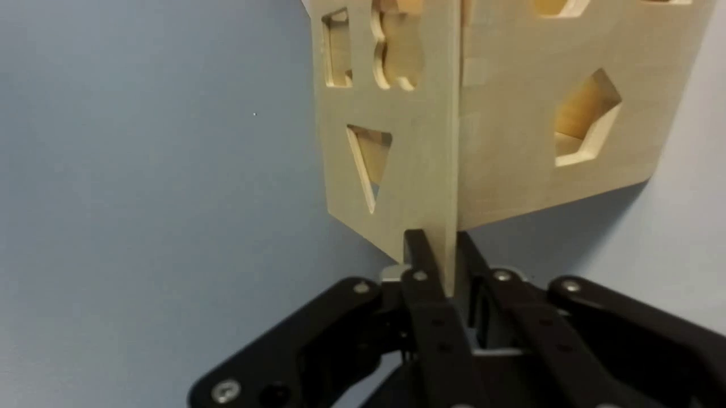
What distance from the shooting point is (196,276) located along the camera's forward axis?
1.318 ft

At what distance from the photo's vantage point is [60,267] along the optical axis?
0.361 m

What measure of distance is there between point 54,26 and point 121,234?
0.922 feet

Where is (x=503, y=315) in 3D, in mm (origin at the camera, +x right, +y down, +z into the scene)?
(36, 28, 107)

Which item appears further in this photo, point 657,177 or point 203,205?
point 203,205

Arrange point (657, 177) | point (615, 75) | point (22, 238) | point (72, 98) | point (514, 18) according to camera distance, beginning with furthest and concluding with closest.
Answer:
point (72, 98) → point (22, 238) → point (657, 177) → point (615, 75) → point (514, 18)

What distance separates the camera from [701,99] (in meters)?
0.201

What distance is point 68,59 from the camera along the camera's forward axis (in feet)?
1.489

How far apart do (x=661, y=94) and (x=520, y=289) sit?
0.462 feet

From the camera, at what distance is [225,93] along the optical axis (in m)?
0.487

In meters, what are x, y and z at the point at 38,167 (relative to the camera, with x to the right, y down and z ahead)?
(-0.297, -0.035, 0.379)

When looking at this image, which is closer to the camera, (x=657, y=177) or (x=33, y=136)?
(x=657, y=177)

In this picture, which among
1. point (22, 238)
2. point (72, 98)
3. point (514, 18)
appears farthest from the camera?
point (72, 98)

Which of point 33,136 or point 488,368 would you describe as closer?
point 488,368

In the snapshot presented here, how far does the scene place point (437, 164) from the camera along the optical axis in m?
0.150

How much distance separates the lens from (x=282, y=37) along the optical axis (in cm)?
56.8

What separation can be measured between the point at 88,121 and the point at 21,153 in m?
0.063

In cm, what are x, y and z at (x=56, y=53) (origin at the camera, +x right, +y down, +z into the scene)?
(-33.7, -16.7, 45.5)

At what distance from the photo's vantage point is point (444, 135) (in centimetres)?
14.4

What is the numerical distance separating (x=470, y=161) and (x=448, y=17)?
0.049 m

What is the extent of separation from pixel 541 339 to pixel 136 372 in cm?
40.9

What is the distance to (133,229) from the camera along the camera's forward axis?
0.385 metres

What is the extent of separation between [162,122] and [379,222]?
0.342 meters
